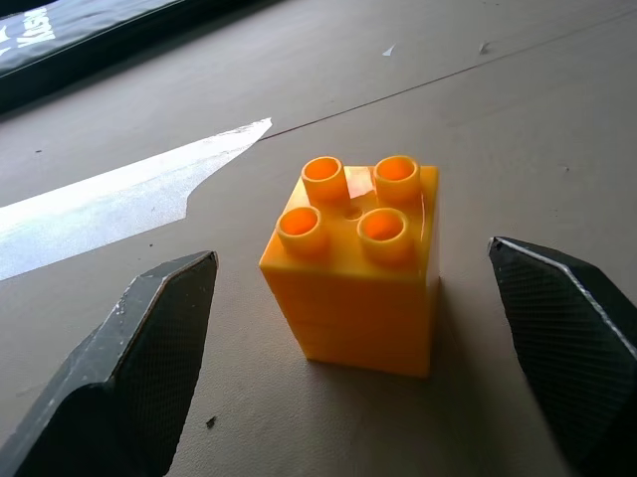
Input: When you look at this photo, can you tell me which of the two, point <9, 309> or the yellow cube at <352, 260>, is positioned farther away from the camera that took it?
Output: Point <9, 309>, it's more distant.
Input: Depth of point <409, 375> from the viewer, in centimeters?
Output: Estimated at 9.9 centimeters.
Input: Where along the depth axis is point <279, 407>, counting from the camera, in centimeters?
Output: I'd say 10.2 centimeters.
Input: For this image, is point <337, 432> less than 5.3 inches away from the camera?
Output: Yes.
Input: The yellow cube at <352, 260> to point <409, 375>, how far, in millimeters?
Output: Around 39 millimeters, point to point.
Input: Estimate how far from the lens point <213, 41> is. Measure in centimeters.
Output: I'd estimate 33.9 centimeters.
